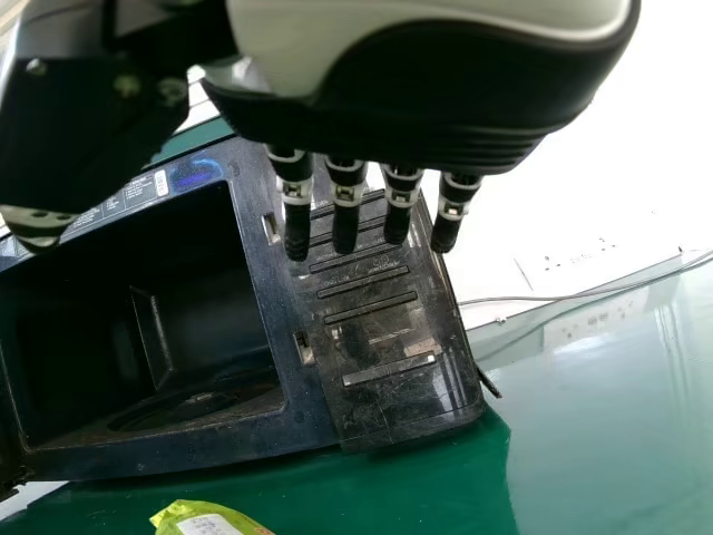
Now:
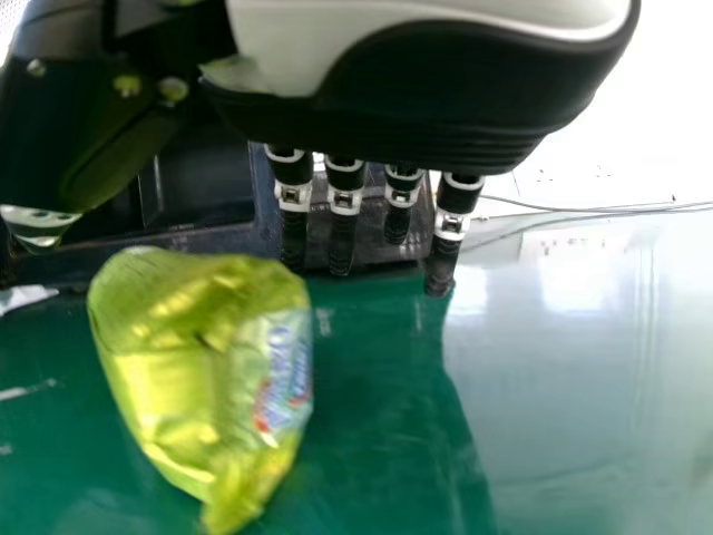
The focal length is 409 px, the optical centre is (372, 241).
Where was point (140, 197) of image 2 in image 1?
[147, 361]
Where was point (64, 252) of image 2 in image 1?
[83, 446]
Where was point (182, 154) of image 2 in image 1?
[182, 311]
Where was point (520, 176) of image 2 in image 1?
[528, 269]
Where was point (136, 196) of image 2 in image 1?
[143, 361]
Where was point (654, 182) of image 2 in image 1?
[658, 239]
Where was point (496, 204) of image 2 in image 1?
[510, 304]
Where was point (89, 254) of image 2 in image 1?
[108, 450]
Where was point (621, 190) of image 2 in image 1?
[628, 257]
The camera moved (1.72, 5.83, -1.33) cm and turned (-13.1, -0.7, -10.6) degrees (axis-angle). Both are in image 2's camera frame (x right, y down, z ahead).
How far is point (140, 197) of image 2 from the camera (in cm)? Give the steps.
Match in image 1: (147, 361)
Lens distortion: too large to triangulate
Estimated depth ≈ 58.1 cm
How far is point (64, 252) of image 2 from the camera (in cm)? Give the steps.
Match in image 1: (83, 446)
Lens distortion: too large to triangulate
Estimated depth ≈ 33.1 cm
